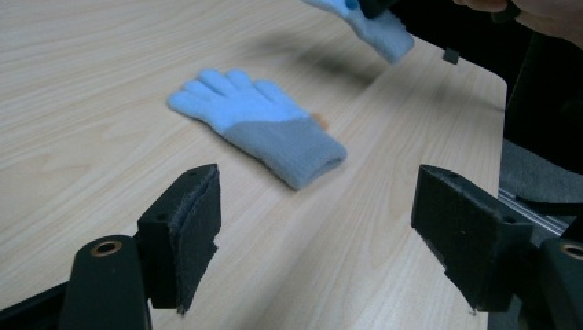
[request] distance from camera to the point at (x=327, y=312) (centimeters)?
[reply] 14.9 centimeters
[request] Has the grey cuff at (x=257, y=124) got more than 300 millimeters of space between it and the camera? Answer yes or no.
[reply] No
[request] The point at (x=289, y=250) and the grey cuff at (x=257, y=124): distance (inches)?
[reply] 3.7 inches
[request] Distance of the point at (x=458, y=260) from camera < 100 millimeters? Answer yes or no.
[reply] Yes
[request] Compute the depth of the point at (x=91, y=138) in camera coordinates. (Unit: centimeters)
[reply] 18.8 centimeters
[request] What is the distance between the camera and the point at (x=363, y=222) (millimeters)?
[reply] 192 millimeters
